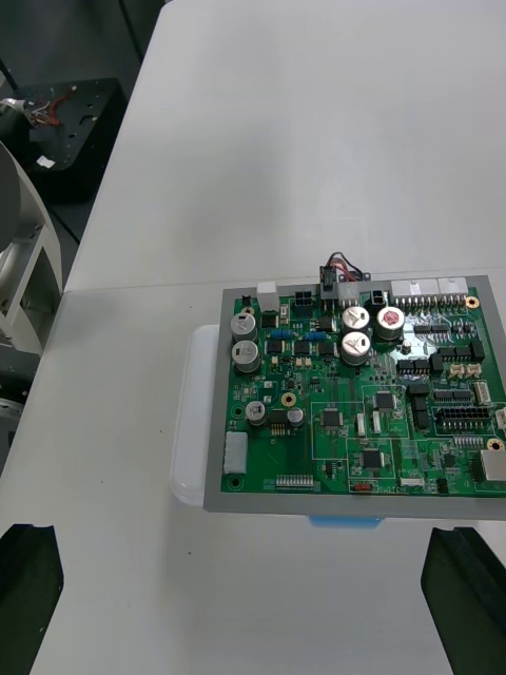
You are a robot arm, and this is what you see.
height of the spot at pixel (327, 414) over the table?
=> It's 145 millimeters up.
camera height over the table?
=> It's 395 millimeters up.
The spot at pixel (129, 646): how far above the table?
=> It's 0 millimeters up.
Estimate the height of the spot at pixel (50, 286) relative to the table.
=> Its height is 32 millimeters.
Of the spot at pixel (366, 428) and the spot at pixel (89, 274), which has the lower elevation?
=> The spot at pixel (89, 274) is lower.
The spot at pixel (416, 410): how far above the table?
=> It's 147 millimeters up.
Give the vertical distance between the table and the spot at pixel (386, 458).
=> Its height is 144 millimeters.
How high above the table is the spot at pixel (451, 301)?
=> It's 150 millimeters up.
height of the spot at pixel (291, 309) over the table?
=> It's 146 millimeters up.
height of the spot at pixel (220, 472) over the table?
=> Its height is 143 millimeters.
